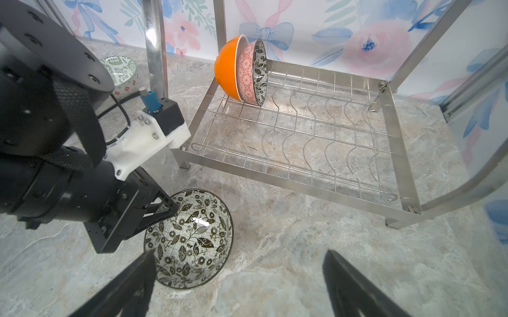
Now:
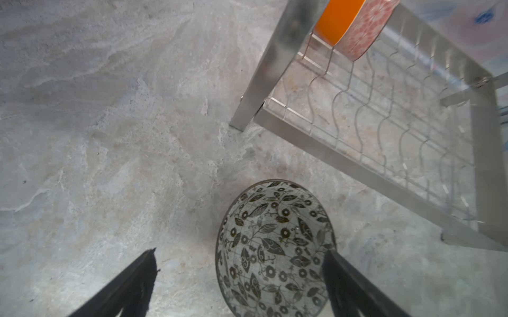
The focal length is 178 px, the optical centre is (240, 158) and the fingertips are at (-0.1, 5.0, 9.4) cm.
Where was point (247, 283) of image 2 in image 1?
[180, 268]
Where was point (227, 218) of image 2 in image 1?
[163, 222]
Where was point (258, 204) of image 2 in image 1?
[191, 213]
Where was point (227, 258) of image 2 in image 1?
[165, 250]
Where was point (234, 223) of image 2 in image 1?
[172, 227]
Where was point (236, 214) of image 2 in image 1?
[172, 220]
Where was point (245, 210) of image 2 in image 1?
[181, 218]
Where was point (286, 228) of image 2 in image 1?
[214, 227]
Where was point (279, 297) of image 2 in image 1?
[200, 274]
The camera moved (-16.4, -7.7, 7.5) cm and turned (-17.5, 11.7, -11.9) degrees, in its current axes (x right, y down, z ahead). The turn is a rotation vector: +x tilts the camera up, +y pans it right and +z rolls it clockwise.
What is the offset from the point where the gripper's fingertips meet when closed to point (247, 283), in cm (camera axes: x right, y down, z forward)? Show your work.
Match in image 1: (180, 268)
Lens distortion: small
Without the rotation = (180, 268) rotated by (17.5, -11.7, 11.9) degrees = (130, 193)
Shift in x = 130 - 247 = -117 px
Pixels from centre = 130 - 240 = -110 px
Depth = (focal length * move right - pixels from centre * move ahead) / shift = (178 * (-16.4) - (-110) * 7.5) / (-117) = (-2919.2 - (-825)) / (-117) = -2094.2 / (-117) = 17.9 cm
Right of the camera ~ 0.7 cm
Down from the camera ~ 11.8 cm
From the fingertips = (right, down, depth) - fingertips = (0.7, 11.8, 17.9) - (-0.1, 5.0, 9.4) = (0.8, 6.8, 8.5) cm
Would closing now pinch that exact spot? no
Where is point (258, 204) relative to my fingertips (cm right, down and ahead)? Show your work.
Match in image 1: (191, 213)
Lens distortion: small
Without the rotation = (191, 213) rotated by (17.5, -11.7, 11.9) degrees = (146, 144)
Shift in x = 146 - 258 = -112 px
Pixels from centre = 146 - 240 = -94 px
Depth = (focal length * move right - pixels from centre * move ahead) / shift = (178 * (-16.4) - (-94) * 7.5) / (-112) = (-2919.2 - (-705)) / (-112) = -2214.2 / (-112) = 19.8 cm
Right of the camera ~ 2.1 cm
Down from the camera ~ 4.9 cm
From the fingertips = (right, down, depth) - fingertips = (2.1, 4.9, 19.8) - (-0.1, 5.0, 9.4) = (2.2, -0.1, 10.4) cm
Would closing now pinch that exact spot? no
